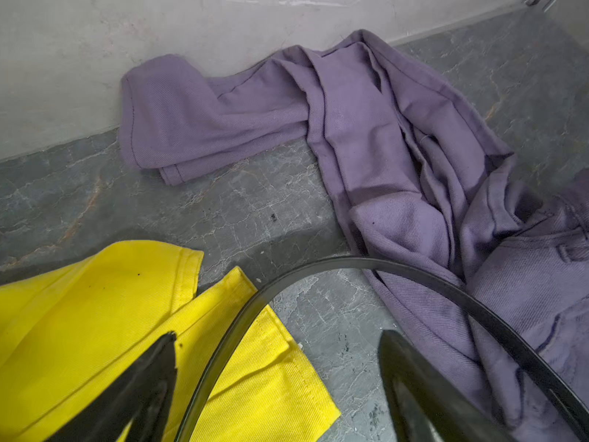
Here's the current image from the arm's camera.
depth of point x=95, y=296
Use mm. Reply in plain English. Point x=95, y=296 appears at a camera distance of 220 millimeters.
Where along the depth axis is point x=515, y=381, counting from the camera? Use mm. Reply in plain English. The distance from the camera to point x=515, y=381 is 221 millimeters.
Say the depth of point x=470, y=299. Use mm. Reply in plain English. The range from the camera to point x=470, y=299 is 224 millimeters.
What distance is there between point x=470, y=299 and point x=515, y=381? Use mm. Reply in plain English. The actual distance between point x=470, y=299 and point x=515, y=381 is close to 68 millimeters.
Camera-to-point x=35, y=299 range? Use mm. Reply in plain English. In camera coordinates, point x=35, y=299 has a depth of 203 millimeters.
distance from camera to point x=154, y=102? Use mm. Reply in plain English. From the lens, point x=154, y=102 is about 245 millimeters away.
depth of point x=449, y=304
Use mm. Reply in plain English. As far as I can tell, point x=449, y=304 is 241 millimeters from the camera.
